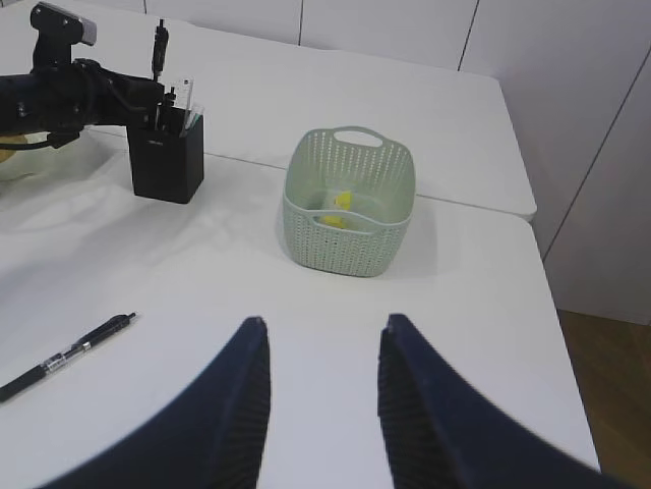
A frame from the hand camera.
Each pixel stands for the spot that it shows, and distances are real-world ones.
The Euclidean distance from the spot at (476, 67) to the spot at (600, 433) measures 0.937 m.
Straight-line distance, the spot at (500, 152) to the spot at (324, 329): 0.547 m.
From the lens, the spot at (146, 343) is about 0.489 m away.
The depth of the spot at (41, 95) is 0.476 m.
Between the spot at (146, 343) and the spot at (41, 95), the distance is 0.257 m.
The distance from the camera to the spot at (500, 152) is 0.905 m.
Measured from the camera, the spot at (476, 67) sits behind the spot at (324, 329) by 0.667 m.
